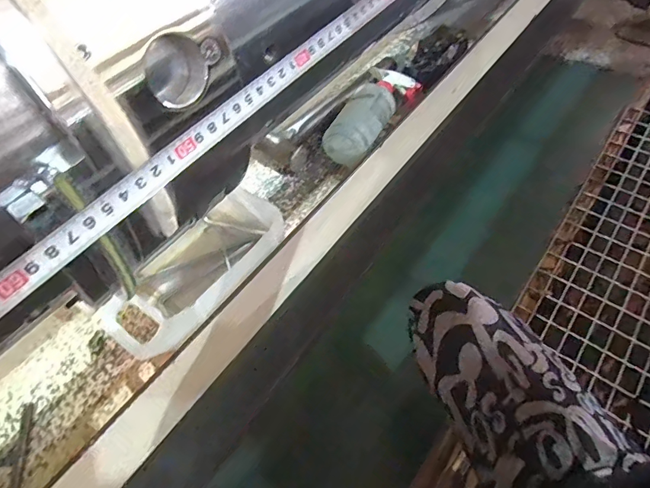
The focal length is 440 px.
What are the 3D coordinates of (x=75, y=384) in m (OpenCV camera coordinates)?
(-0.277, 0.155, 0.487)

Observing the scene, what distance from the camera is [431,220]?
3.681 ft

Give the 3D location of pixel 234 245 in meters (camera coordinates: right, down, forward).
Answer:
(-0.118, 0.001, 0.575)

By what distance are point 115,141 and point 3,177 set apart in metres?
0.049

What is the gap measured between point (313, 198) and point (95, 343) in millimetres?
333

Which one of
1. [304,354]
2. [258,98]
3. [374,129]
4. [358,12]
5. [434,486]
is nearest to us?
[258,98]

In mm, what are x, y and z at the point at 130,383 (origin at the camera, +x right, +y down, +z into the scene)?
(-216, 153, 489)

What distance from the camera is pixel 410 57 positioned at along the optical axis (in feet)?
2.432

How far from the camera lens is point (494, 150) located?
1.149 meters

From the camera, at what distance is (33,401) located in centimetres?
47.7

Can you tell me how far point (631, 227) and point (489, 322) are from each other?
0.664 meters

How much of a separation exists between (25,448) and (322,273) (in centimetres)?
64.4

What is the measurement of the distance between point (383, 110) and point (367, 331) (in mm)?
494

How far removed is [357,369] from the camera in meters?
0.919

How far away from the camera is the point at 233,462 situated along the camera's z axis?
769mm

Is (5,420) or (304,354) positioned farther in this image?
(304,354)

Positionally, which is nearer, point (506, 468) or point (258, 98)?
point (258, 98)

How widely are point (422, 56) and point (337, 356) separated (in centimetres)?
59.7

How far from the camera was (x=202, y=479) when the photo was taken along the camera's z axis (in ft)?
2.457

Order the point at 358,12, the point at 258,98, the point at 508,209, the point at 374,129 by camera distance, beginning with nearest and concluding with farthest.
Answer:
the point at 258,98, the point at 358,12, the point at 374,129, the point at 508,209

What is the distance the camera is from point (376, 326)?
0.988 meters

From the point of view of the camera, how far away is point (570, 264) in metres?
1.008

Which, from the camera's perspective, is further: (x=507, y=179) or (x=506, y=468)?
(x=507, y=179)
